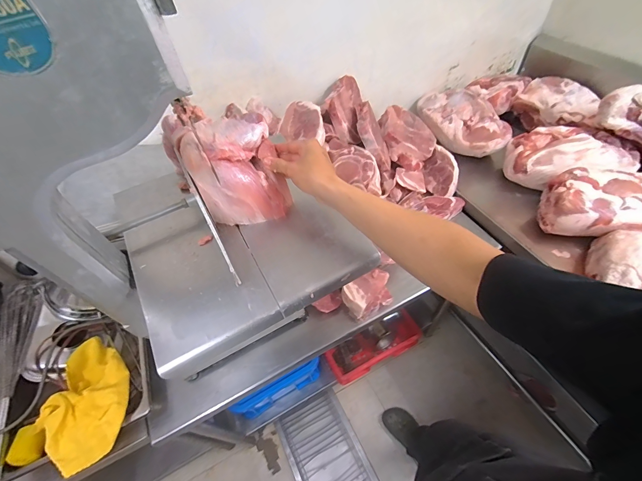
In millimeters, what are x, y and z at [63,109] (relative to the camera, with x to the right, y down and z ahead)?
(-249, -126, 295)

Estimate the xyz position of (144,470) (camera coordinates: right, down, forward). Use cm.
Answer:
(-71.2, 92.7, 123.3)

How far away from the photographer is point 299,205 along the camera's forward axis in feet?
1.978

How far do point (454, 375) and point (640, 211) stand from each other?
1.076m

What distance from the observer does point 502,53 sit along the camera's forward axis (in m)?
1.337

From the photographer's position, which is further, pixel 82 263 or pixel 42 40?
pixel 82 263

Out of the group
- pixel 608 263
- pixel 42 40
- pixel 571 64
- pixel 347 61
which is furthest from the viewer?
pixel 571 64

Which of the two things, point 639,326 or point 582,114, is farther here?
point 582,114

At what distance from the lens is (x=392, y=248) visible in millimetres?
420

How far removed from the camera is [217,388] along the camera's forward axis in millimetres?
769

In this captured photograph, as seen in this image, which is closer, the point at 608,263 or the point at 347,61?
the point at 608,263

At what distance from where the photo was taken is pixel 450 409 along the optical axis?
1.509 meters

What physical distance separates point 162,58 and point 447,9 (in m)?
1.169

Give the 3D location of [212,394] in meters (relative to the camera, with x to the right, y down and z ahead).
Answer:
(-0.270, 0.382, 0.761)

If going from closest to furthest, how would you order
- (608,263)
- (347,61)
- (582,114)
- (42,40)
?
(42,40)
(608,263)
(347,61)
(582,114)

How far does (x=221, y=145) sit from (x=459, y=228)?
373 millimetres

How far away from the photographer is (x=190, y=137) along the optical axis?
19.28 inches

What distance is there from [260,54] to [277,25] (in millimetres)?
84

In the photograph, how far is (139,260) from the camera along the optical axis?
539 mm

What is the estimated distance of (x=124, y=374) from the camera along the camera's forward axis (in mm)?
723

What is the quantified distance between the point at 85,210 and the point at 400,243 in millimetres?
630

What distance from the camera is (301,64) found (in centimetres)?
89.7

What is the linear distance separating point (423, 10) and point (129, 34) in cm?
108.9
